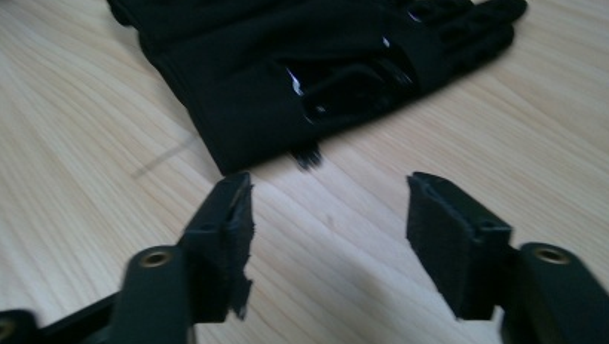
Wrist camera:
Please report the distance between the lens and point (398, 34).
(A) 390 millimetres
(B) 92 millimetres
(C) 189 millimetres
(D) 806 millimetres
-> (C)
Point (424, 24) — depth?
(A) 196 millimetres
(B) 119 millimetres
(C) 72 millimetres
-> (A)
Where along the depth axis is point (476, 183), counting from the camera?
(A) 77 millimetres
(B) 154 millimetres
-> (B)
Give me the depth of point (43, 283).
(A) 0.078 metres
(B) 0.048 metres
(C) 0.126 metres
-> (C)
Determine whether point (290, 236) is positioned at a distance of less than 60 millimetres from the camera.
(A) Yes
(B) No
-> (B)
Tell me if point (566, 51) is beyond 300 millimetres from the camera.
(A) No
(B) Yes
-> (A)
